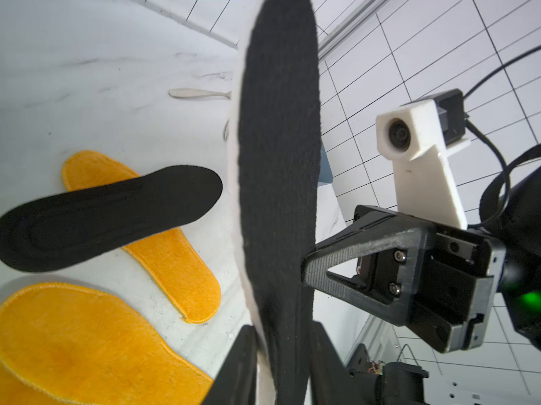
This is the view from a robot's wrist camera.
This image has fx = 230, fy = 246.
1. Taking the point at (x=108, y=255) as the closer one, how much farther is the point at (x=359, y=108)? I need it in metres.
Around 0.397 m
2. Estimate depth: the point at (x=113, y=135). I need it in metres.
Around 0.291 m
3. Please estimate how far the point at (x=113, y=135) lies from the point at (x=18, y=263). I need it in metres.
Around 0.160 m
4. distance camera the point at (x=537, y=89)
I need it in metres.
Around 0.441 m
5. If I'm looking through this camera, how far away is the point at (x=183, y=381)? I need it in metres.
Around 0.259 m
6. Is the point at (x=18, y=263) at a shallower depth than the point at (x=400, y=44)? Answer yes or no.
Yes
7. How far are the point at (x=400, y=44) and the point at (x=359, y=108) from each other? I need it in metres.
Around 0.163 m
